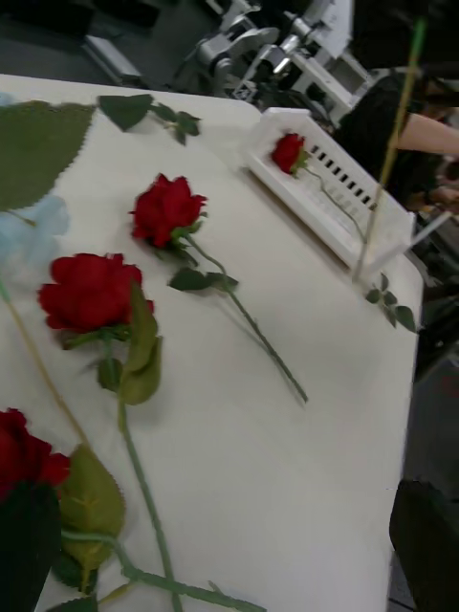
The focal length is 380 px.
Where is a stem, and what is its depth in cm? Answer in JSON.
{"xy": [227, 283], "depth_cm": 48.4}
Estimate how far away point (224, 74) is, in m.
2.087
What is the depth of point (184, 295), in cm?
43.0
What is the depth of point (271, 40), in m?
2.090
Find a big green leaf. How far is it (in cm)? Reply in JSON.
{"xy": [33, 147], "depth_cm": 26.5}
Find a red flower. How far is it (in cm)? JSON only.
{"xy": [157, 213], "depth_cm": 40.4}
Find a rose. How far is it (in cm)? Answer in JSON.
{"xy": [35, 455], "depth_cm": 22.4}
